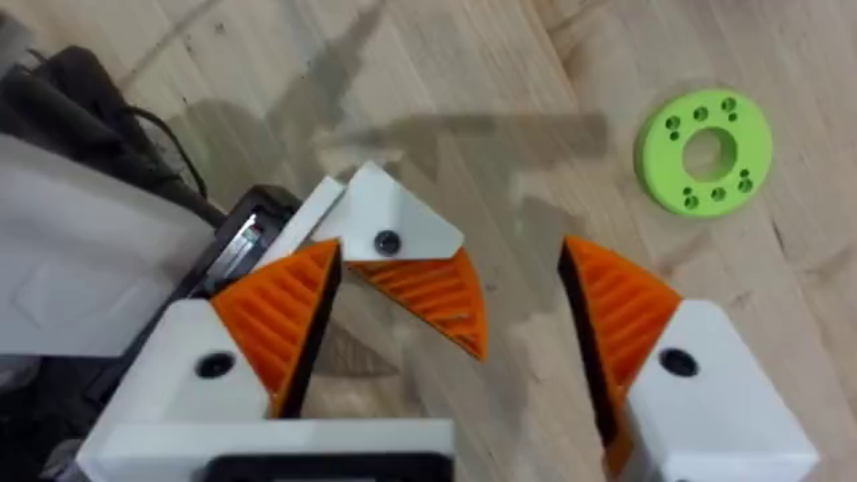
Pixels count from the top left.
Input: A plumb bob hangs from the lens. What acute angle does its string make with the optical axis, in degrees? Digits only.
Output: 12
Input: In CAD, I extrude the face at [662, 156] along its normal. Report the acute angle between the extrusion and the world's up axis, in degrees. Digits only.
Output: 1
